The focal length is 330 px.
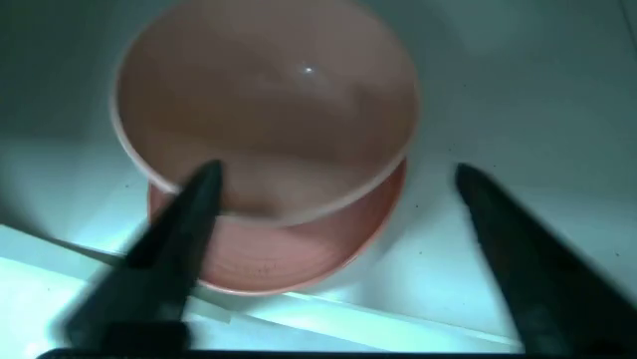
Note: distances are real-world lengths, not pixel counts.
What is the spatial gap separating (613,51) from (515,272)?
260 millimetres

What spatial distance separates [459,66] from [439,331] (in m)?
0.201

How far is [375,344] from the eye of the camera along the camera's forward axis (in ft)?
0.583

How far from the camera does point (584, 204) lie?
18.9 cm

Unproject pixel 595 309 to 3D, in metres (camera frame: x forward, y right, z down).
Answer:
(0.070, 0.060, 0.028)

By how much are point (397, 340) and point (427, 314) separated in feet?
0.070

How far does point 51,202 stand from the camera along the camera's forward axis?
26.3 centimetres

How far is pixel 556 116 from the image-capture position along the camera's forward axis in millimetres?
223

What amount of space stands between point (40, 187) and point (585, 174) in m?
0.404

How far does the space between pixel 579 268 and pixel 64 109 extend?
0.377m

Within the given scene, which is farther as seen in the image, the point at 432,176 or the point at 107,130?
the point at 107,130

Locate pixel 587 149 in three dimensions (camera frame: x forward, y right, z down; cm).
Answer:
(20.7, 17.3, -2.0)

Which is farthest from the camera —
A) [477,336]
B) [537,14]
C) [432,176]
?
[537,14]

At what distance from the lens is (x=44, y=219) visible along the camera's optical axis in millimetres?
257

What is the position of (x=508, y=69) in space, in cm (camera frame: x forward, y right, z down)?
(25.1, 14.8, -8.7)

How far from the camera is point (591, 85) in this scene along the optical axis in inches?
9.11

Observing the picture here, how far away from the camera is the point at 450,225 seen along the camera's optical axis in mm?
196

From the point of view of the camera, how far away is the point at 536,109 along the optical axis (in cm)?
22.8

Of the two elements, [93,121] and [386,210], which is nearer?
[386,210]

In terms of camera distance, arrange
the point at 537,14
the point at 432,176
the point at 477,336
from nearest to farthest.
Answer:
the point at 477,336 → the point at 432,176 → the point at 537,14

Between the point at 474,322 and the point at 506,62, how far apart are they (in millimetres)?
200

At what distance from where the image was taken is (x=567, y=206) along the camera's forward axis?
190mm

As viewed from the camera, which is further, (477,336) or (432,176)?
(432,176)
